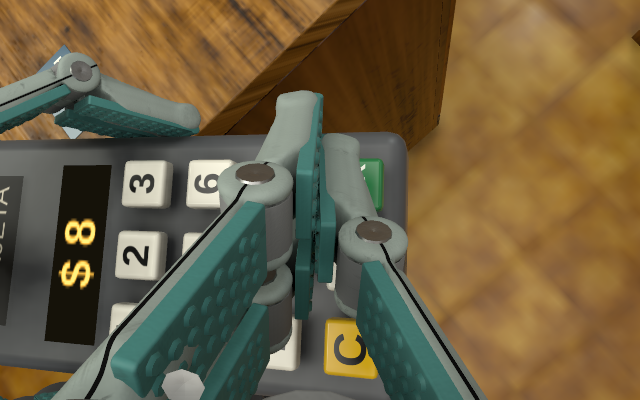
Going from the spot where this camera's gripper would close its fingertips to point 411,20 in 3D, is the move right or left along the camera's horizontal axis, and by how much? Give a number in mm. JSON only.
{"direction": "right", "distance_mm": 111}

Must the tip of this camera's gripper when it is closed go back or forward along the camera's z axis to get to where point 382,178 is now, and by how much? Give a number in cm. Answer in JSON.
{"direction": "forward", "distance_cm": 3.7}

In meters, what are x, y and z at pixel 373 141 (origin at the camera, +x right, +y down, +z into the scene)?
(0.021, -0.023, 0.183)

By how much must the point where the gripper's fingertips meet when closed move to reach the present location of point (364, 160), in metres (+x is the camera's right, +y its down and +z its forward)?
(0.018, -0.010, 0.039)

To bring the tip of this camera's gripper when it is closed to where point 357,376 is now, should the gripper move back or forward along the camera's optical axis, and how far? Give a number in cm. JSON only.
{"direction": "forward", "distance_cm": 2.9}

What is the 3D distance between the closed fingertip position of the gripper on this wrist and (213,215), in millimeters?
77

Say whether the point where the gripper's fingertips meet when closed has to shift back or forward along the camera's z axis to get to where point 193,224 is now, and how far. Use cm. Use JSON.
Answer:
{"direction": "forward", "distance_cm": 6.3}

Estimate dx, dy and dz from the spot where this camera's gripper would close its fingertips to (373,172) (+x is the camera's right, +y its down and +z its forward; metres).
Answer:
(0.021, -0.006, 0.037)

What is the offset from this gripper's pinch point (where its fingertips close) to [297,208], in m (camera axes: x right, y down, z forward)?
(-0.004, 0.006, -0.034)

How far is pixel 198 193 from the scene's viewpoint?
185mm

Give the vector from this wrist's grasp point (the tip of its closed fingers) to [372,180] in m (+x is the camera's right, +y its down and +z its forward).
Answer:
(0.020, -0.003, 0.037)

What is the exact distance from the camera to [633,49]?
116.5cm

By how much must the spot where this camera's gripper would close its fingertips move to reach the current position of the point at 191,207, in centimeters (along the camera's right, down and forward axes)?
(-5.2, 0.8, 5.4)

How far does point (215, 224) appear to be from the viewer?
0.077 meters

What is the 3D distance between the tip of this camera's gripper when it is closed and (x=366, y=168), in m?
0.042

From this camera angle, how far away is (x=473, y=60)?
125.1 cm

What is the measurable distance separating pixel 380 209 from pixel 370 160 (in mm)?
19

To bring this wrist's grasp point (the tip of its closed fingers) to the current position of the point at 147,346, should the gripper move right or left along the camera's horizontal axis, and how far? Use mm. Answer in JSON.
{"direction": "left", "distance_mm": 20}
